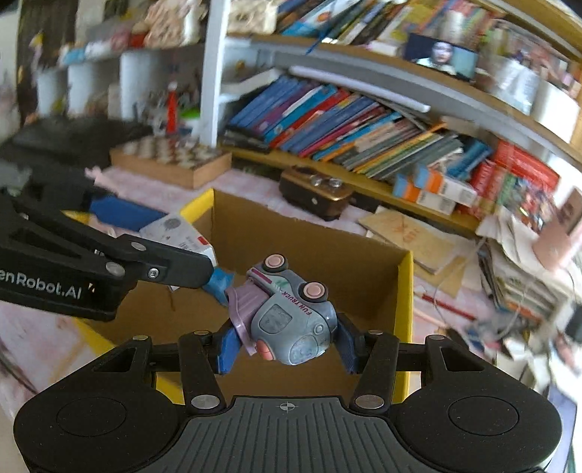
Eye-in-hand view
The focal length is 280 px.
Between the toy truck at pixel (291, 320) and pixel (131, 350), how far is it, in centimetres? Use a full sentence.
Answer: In the real scene, pixel (131, 350) and the toy truck at pixel (291, 320) are separated by 6.6 cm, point to point.
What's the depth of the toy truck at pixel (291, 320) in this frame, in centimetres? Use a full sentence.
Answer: Seen from the camera, the toy truck at pixel (291, 320) lies at a depth of 11.5 cm.
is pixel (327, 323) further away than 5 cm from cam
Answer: yes
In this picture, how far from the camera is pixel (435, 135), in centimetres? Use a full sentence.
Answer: The camera depth at pixel (435, 135) is 53.9 cm.
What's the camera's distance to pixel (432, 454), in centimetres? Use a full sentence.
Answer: Measured from the camera, pixel (432, 454) is 3.5 cm away.
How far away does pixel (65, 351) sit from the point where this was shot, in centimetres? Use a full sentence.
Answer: The picture puts pixel (65, 351) at a depth of 22.2 cm.
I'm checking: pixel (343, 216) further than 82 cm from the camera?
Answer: no
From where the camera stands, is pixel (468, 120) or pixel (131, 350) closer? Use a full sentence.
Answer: Of pixel (468, 120) and pixel (131, 350), nearest the camera position is pixel (131, 350).
